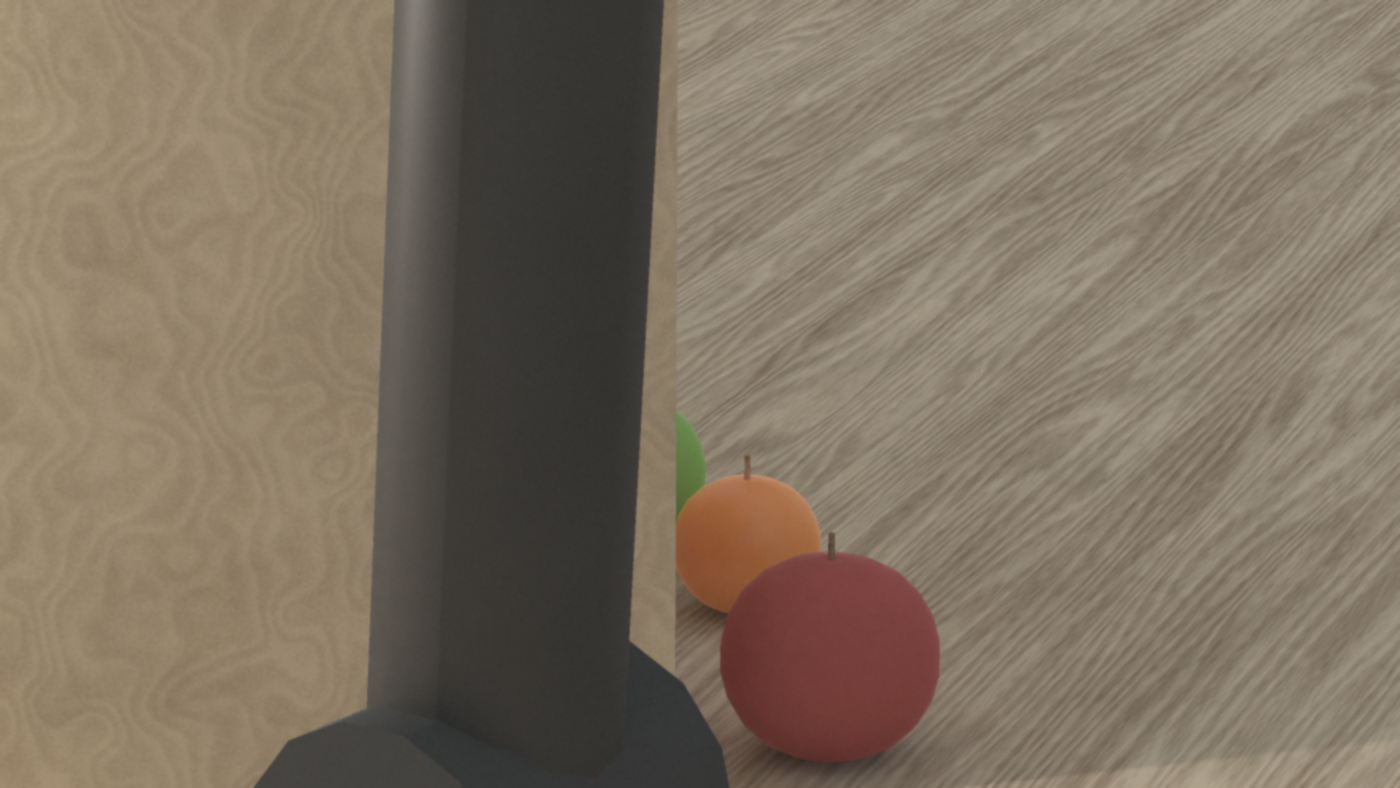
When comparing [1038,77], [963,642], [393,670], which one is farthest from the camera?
[1038,77]

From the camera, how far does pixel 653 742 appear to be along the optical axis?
1.695m

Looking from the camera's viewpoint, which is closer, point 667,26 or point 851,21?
point 667,26

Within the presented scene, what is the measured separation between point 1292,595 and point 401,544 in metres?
0.741

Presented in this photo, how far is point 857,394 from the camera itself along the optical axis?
2.597 meters

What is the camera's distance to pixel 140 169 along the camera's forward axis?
6.352ft

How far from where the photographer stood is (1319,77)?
3249 mm

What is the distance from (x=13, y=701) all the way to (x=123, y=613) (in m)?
0.049

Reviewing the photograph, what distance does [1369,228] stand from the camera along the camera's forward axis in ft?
9.532

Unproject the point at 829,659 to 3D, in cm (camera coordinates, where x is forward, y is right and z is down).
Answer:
(206.9, 4.7, 9.7)

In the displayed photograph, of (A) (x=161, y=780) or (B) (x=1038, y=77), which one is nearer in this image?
(A) (x=161, y=780)

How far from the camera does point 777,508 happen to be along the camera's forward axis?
225.7 centimetres

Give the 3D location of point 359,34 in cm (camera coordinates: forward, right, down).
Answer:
(194.3, -11.7, -12.4)

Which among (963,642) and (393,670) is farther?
(963,642)

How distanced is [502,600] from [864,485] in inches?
32.65

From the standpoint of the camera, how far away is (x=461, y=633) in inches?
64.71

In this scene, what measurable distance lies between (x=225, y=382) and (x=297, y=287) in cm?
4.2

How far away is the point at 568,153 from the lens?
1600 millimetres

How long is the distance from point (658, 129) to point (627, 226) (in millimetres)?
362

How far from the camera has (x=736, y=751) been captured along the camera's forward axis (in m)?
2.121

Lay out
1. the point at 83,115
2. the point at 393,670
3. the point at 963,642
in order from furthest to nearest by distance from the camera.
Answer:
the point at 963,642
the point at 83,115
the point at 393,670

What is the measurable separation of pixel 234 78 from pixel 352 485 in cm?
15.3

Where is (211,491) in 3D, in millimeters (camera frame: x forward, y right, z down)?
(1973, -171, 34)
